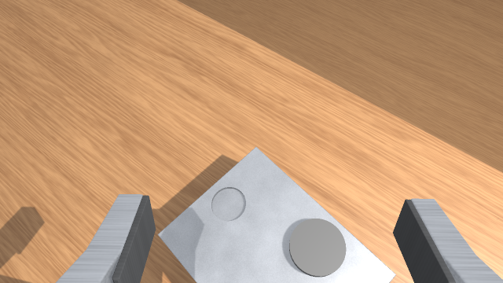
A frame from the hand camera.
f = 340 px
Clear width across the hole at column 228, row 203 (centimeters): 2.9
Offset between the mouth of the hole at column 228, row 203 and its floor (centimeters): 0.4
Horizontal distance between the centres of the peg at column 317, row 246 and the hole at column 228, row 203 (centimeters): 7.8
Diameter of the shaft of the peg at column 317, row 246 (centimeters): 4.2
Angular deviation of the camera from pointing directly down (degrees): 27
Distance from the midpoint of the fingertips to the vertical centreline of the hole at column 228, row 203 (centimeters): 6.3
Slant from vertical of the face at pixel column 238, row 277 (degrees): 90
